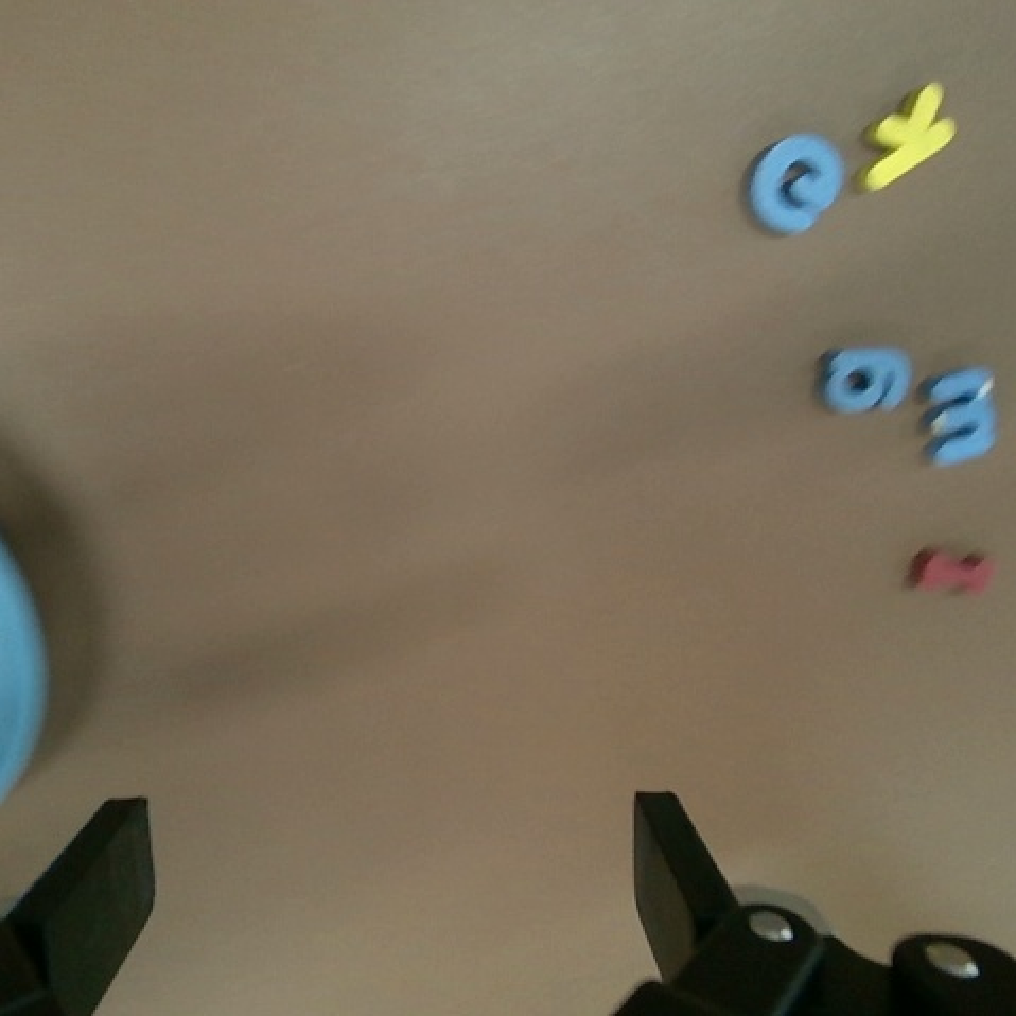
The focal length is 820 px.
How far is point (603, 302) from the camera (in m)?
0.307
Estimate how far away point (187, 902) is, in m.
0.376
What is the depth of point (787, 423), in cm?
33.0
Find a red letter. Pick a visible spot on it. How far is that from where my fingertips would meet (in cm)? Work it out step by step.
Where the fingertips would meet: pixel (391, 809), depth: about 16.4 cm
Red letter: pixel (951, 571), depth: about 35.4 cm
Forward = object depth - fingertip depth = 35.4 - 16.4 = 19.0 cm
Right of the fingertips: about 23.1 cm
Down from the fingertips: about -3.3 cm
Straight-line distance = sqrt(forward^2 + right^2 + down^2) = sqrt(19.0^2 + 23.1^2 + (-3.3)^2) = 30.1 cm
